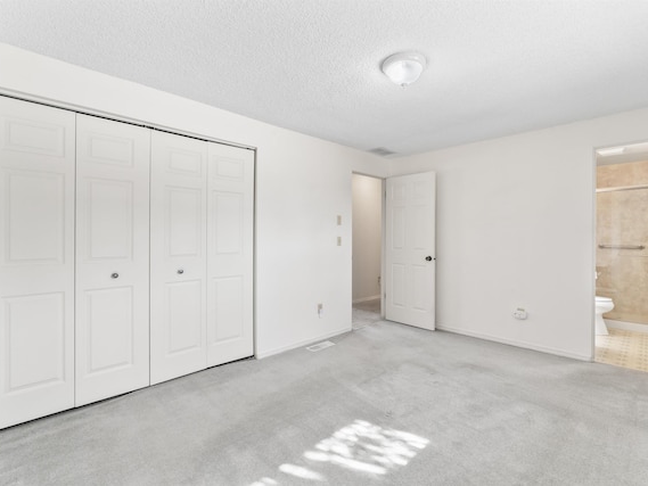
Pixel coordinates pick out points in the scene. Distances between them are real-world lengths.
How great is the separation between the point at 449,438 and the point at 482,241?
258cm

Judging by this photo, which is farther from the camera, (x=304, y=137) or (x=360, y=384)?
(x=304, y=137)

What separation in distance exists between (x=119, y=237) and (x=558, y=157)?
4174 mm

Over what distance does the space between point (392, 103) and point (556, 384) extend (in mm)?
2754

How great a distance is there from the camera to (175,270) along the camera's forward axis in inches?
111

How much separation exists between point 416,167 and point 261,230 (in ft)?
8.10

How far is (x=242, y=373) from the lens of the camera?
9.57ft

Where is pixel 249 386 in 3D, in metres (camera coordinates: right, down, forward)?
(-0.60, 1.18, 2.67)

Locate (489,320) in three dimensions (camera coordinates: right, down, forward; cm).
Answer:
(200, 93, 378)

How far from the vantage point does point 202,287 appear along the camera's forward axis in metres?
2.97

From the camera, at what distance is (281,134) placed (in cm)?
348

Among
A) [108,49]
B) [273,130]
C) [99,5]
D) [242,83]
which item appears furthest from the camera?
[273,130]

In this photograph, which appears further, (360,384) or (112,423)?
(360,384)

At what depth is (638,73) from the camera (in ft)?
7.11

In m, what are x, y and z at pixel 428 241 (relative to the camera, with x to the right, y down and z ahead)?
(1.41, -0.02, 4.22)

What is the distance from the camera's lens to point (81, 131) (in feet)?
7.70

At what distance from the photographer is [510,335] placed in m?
3.60

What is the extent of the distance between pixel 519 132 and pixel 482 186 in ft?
2.27

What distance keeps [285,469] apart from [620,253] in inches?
206

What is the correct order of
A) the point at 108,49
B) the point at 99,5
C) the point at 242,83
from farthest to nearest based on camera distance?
the point at 242,83, the point at 108,49, the point at 99,5

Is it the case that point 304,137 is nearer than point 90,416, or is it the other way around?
point 90,416

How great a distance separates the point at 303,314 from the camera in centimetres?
371

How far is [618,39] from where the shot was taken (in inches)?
70.7
